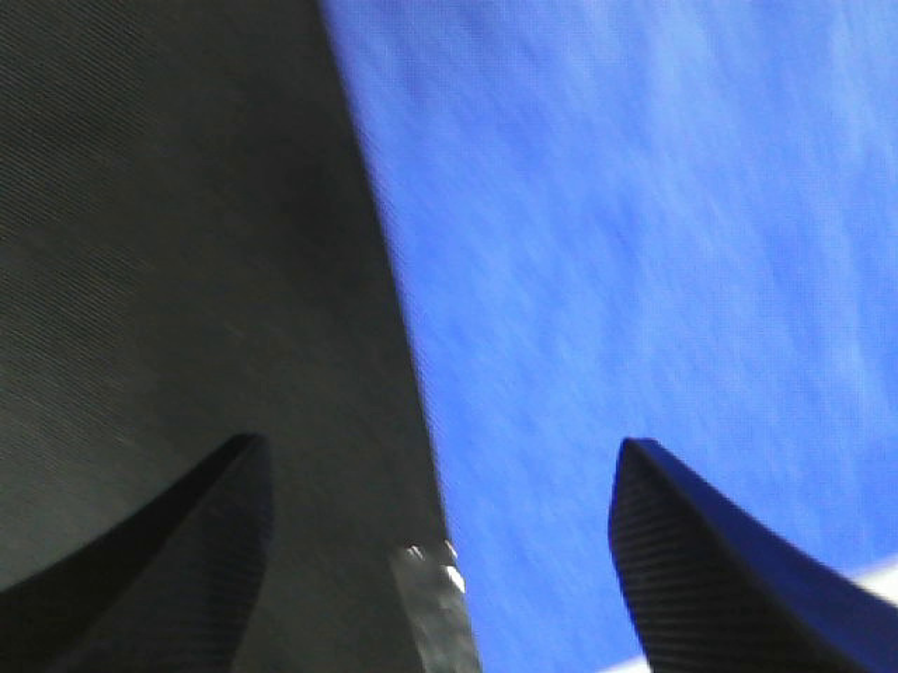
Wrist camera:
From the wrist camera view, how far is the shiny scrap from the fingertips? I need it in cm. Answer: 22.7
